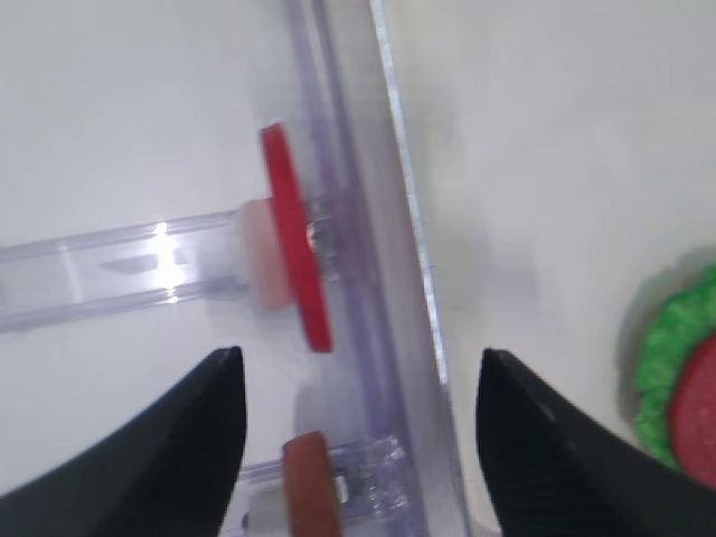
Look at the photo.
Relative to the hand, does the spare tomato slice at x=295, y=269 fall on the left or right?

left

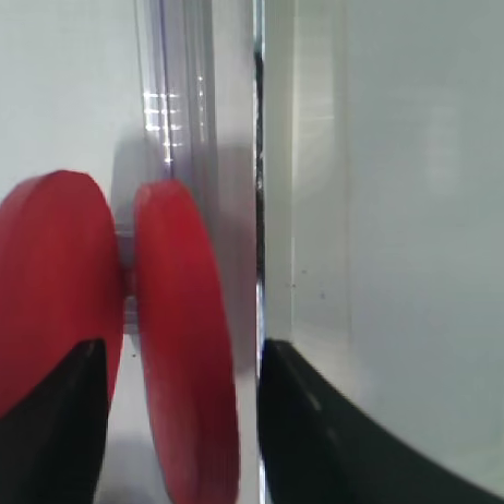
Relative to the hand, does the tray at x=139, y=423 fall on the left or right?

left

